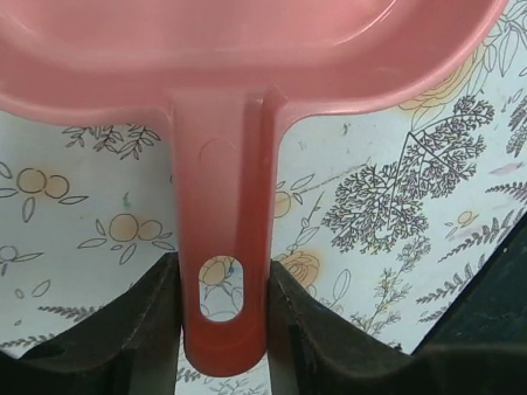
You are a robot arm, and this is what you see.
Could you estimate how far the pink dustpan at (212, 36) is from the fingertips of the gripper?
2.8 inches
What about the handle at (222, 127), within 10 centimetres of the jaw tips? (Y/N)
Y
